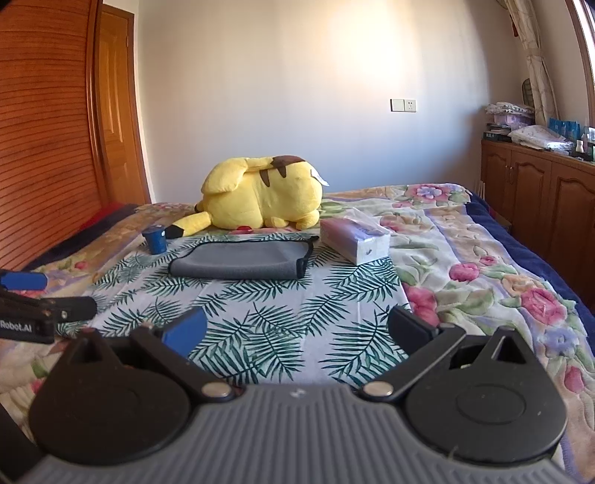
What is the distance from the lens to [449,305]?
0.410 metres

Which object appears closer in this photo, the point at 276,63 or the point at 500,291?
the point at 500,291

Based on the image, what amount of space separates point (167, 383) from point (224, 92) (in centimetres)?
194.5

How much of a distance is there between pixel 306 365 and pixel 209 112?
1.842 meters

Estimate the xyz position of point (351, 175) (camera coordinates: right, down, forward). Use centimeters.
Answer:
(34.1, -45.5, 175.3)

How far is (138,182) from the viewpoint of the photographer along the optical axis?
5.909 feet

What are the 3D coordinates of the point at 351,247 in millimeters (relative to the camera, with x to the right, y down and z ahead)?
(101, 5, 538)

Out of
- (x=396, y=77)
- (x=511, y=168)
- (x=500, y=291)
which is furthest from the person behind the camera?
(x=396, y=77)

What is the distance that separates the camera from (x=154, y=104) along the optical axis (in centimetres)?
167.1

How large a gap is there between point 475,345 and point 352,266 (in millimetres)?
466

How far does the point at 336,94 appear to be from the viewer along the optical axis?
154.5cm

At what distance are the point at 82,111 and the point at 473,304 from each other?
54.26 inches

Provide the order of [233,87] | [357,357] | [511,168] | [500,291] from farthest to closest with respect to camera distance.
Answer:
[233,87] → [511,168] → [500,291] → [357,357]

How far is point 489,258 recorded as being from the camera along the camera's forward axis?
0.536 meters

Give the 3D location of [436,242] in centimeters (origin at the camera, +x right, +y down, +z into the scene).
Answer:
(34.3, -0.5, 63.2)

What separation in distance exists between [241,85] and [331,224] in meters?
1.480

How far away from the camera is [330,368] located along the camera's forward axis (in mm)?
303

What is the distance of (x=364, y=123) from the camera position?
1.597 m

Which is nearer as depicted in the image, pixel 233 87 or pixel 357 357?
pixel 357 357

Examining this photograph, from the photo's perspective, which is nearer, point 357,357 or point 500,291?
point 357,357

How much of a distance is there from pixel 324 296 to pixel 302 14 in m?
1.813

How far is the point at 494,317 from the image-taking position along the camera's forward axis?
14.35 inches

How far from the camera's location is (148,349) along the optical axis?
7.0 cm
